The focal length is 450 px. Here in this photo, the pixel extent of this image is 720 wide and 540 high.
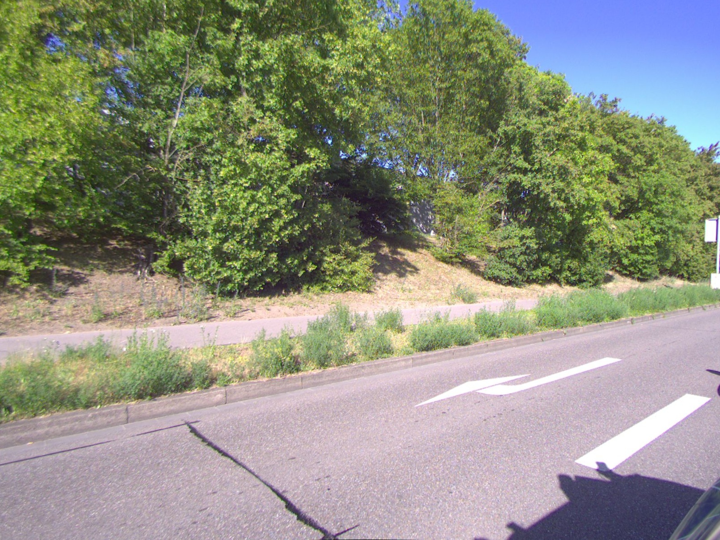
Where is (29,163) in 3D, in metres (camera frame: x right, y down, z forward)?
(-6.65, -2.07, 9.07)

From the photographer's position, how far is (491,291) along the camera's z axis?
16.4m

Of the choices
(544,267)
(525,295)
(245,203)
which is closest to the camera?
(245,203)

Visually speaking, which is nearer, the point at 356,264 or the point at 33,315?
the point at 33,315

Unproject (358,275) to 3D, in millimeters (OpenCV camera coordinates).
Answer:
(-29, 158, 13034)

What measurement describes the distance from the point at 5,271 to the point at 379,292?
8857 mm

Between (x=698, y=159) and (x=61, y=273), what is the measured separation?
141 ft

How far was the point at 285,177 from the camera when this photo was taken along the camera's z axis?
10.4 metres

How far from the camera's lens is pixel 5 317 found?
7.60 m

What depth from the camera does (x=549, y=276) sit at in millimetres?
21408

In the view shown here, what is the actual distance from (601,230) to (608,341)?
42.4 feet

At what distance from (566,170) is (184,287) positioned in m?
14.0

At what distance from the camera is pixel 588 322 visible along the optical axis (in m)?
11.1

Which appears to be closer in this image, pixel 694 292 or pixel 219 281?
pixel 219 281

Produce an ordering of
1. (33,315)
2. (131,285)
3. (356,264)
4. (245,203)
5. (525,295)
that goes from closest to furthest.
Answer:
1. (33,315)
2. (131,285)
3. (245,203)
4. (356,264)
5. (525,295)

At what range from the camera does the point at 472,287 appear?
1620cm

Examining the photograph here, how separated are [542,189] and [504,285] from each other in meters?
3.90

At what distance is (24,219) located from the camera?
9.84 meters

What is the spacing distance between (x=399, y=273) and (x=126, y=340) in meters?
10.0

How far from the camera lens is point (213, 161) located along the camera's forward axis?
419 inches

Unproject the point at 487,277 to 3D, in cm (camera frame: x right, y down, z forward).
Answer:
(520, 31, 1817)

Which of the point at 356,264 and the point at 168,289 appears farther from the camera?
the point at 356,264

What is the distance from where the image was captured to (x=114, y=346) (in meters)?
6.45
